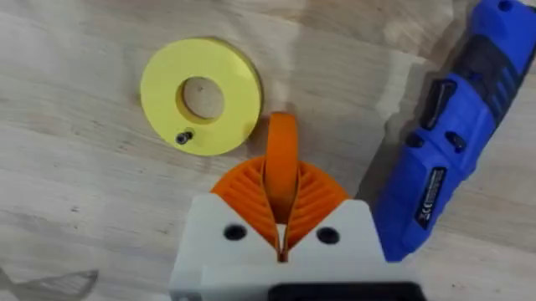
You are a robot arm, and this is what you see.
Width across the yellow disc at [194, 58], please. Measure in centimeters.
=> ~8.8 cm
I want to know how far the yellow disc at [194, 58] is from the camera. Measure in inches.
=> ~8.4 in
